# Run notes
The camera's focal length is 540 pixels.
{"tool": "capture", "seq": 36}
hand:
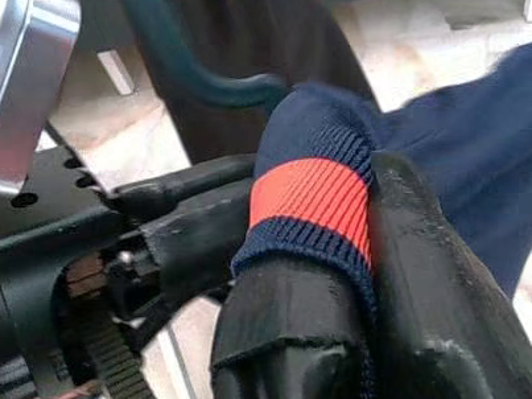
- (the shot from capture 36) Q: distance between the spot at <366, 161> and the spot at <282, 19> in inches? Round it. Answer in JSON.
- {"estimate_in": 14}
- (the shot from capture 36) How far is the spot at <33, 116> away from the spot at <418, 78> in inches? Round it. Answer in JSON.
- {"estimate_in": 43}
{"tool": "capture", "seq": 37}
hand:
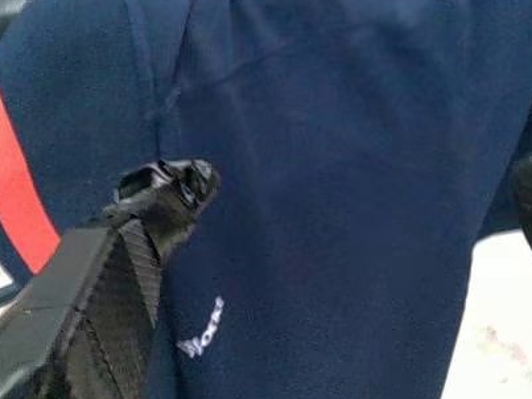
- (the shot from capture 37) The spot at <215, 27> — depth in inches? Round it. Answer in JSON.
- {"estimate_in": 6}
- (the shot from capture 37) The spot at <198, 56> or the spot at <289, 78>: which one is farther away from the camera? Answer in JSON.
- {"estimate": "spot at <289, 78>"}
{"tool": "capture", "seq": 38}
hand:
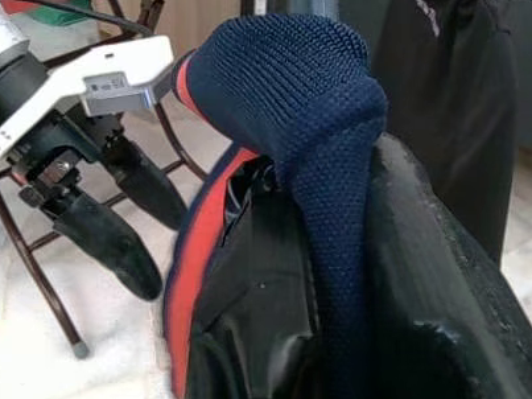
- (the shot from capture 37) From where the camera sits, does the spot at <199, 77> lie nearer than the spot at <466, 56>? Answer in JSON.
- {"estimate": true}
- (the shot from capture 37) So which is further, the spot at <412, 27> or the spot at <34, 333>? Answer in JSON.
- {"estimate": "spot at <412, 27>"}
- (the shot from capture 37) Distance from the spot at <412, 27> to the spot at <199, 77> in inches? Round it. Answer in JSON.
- {"estimate_in": 3}
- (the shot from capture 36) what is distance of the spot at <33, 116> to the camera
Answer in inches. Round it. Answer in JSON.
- {"estimate_in": 4}
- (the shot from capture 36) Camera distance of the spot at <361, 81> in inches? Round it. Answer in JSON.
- {"estimate_in": 16}
